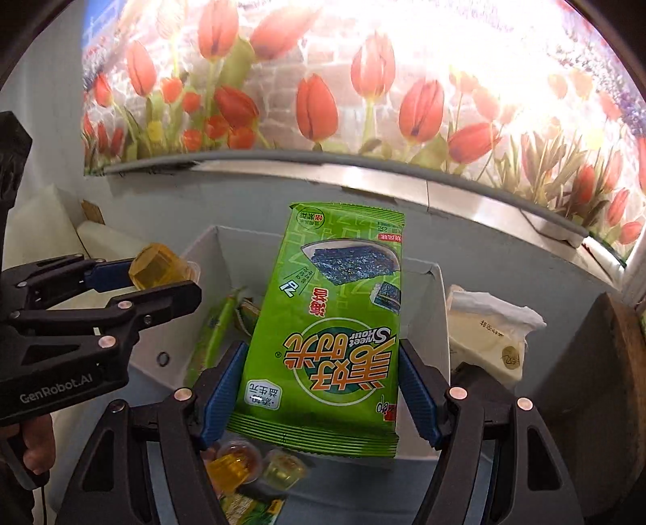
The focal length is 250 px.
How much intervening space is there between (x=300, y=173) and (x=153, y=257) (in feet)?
1.095

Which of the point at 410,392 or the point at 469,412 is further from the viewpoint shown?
the point at 410,392

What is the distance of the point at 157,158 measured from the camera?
0.381 metres

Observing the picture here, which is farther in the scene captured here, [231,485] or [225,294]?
[225,294]

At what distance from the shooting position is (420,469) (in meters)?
0.199

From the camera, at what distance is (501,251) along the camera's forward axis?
1.090 feet

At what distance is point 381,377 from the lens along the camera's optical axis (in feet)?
0.331

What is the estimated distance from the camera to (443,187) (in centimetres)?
40.4

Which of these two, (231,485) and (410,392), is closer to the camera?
(410,392)

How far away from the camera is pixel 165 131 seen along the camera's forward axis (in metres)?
0.345

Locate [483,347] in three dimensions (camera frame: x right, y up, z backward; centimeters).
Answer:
(18.5, -7.7, -22.6)

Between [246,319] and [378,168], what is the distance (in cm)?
27.4

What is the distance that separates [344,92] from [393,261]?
26.9cm

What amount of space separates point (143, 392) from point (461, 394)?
0.353m

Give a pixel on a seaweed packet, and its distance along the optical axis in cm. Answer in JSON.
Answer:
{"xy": [331, 339], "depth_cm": 11.0}

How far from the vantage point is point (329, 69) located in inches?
9.38

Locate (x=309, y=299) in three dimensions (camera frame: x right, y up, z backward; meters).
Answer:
(-0.004, -0.009, -0.120)

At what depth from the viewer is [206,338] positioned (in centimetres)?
27.2
